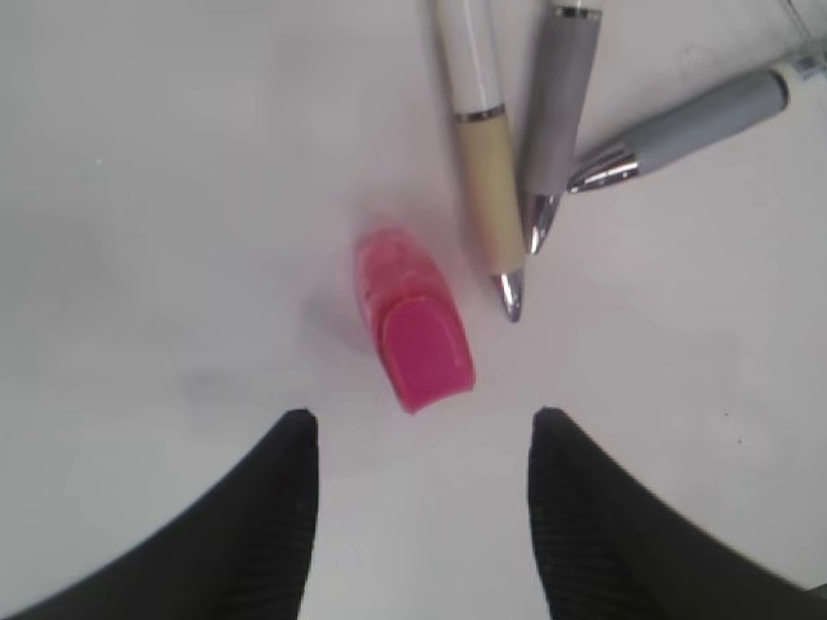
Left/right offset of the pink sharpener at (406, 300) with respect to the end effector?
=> left 0.4 cm
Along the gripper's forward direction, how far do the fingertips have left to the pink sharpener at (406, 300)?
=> 1.7 cm
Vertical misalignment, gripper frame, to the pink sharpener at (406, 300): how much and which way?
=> up 2.5 cm
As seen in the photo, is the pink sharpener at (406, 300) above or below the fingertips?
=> above
